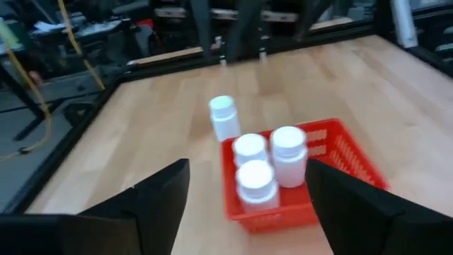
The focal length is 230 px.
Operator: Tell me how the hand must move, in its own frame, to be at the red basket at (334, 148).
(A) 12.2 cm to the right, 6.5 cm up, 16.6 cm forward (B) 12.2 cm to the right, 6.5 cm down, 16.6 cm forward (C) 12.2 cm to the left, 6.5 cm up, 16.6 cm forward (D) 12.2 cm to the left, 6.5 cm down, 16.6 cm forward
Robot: B
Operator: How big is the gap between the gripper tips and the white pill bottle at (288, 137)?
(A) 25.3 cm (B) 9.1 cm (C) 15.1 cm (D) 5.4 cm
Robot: C
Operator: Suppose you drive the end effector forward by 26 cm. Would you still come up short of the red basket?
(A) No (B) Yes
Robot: A
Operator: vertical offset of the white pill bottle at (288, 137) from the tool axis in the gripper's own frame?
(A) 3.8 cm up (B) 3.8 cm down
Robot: B
